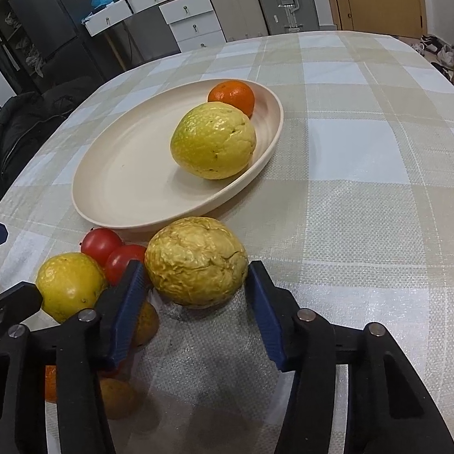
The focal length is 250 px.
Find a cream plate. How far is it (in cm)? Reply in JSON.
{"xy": [127, 183], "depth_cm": 22.8}
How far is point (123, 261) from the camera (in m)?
0.136
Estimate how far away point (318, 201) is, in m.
0.147
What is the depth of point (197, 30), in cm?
179.5
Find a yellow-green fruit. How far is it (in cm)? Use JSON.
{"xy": [213, 141], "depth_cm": 14.8}
